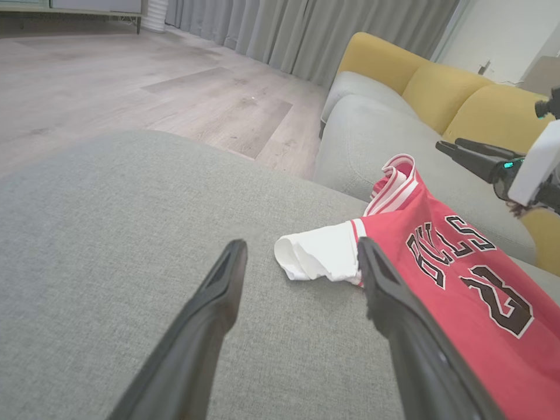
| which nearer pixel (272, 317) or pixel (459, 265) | Pixel (272, 317) |
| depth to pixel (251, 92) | 221.0 centimeters |
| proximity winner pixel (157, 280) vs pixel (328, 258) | Pixel (157, 280) |
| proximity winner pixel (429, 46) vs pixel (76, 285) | Pixel (76, 285) |
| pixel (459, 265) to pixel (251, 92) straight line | 215.3 centimeters |
